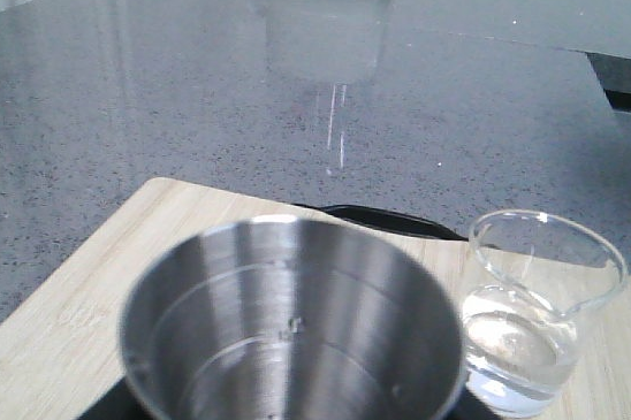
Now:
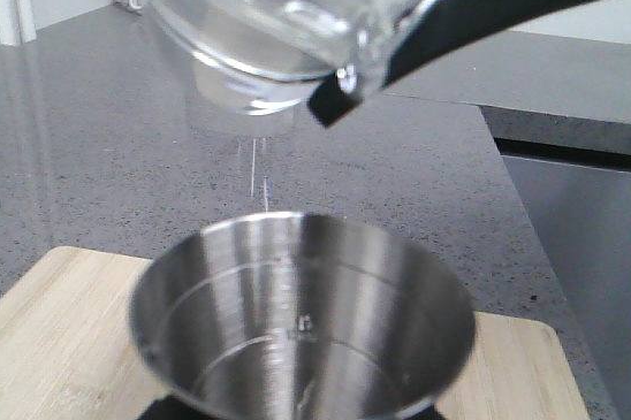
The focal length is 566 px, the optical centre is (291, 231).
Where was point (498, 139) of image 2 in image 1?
[608, 91]
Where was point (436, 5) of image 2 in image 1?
moved
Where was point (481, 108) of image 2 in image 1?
[589, 56]
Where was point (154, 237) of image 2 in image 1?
[245, 175]
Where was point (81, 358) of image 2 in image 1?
hidden
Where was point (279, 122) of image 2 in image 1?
[368, 64]
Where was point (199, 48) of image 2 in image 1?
moved
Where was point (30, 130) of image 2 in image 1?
[123, 65]
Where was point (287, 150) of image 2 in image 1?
[377, 93]
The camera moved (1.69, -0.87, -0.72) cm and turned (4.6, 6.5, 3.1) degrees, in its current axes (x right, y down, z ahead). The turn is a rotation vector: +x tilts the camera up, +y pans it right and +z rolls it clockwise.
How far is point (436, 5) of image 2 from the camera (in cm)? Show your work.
Same point in image 1: it moved, so can't triangulate
Depth ≈ 8.3 cm
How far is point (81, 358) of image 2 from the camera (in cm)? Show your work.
Same point in image 1: hidden, so can't triangulate
Depth ≈ 25.2 cm
